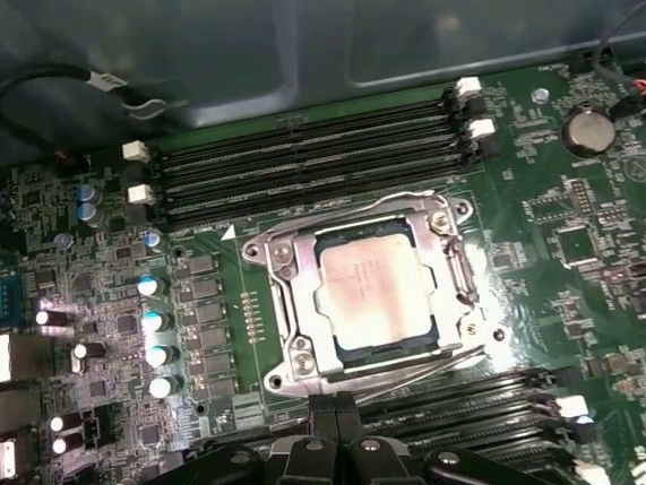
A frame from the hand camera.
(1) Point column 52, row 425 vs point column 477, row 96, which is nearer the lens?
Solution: point column 52, row 425
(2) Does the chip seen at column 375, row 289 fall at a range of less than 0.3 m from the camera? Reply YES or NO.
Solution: YES
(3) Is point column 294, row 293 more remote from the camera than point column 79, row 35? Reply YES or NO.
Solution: YES
